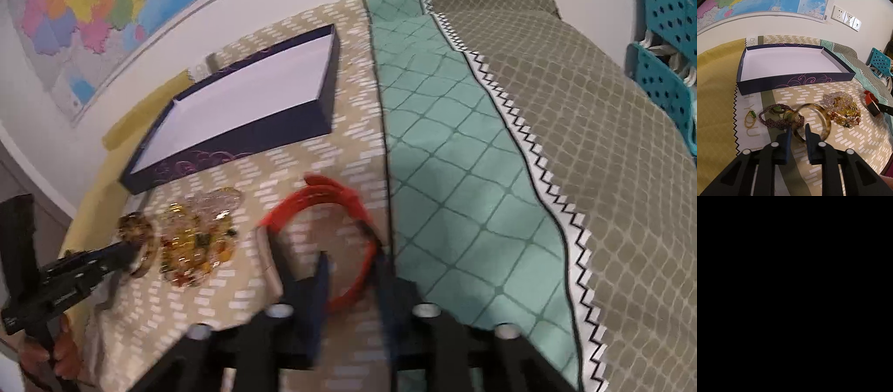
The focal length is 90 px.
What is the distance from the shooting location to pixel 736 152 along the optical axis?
0.293 feet

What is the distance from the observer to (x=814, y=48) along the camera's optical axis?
1.064 ft

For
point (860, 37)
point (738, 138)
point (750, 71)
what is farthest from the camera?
point (860, 37)

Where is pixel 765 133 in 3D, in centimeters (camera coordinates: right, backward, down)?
(-4.1, -11.7, 4.9)

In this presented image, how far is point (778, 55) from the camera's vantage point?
262 millimetres

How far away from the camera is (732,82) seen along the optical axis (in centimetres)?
16.9

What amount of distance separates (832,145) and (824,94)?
0.339 feet

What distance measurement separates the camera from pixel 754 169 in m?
0.055

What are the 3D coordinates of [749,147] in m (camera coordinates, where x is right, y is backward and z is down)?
(-0.061, -0.098, 0.065)

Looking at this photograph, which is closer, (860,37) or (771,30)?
(771,30)

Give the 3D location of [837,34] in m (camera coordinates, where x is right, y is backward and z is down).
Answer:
(0.234, -0.392, -0.368)

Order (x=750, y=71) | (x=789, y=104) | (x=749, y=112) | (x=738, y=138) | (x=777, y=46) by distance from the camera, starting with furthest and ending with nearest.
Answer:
1. (x=777, y=46)
2. (x=750, y=71)
3. (x=789, y=104)
4. (x=749, y=112)
5. (x=738, y=138)

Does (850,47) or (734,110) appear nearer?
(734,110)

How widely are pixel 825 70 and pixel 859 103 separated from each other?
134 mm

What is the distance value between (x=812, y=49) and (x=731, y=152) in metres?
0.384

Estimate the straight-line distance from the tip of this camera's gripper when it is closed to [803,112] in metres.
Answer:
0.030

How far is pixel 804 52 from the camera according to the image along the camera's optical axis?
0.308m

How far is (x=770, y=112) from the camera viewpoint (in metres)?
0.140

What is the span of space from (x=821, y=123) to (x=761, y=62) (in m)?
0.210

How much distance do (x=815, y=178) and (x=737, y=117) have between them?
0.470ft

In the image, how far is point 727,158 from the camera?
79 mm

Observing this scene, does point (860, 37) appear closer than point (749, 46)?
No

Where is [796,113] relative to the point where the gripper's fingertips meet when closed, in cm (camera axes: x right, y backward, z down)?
(-0.1, -0.9, -2.1)

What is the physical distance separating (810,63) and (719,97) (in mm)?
251

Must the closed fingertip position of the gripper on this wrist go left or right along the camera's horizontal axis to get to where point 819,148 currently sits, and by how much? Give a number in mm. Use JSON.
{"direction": "right", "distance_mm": 18}

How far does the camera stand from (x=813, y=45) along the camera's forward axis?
1.036 feet

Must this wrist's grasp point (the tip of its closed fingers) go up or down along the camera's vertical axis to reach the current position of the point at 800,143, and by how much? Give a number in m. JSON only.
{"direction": "down", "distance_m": 0.019}
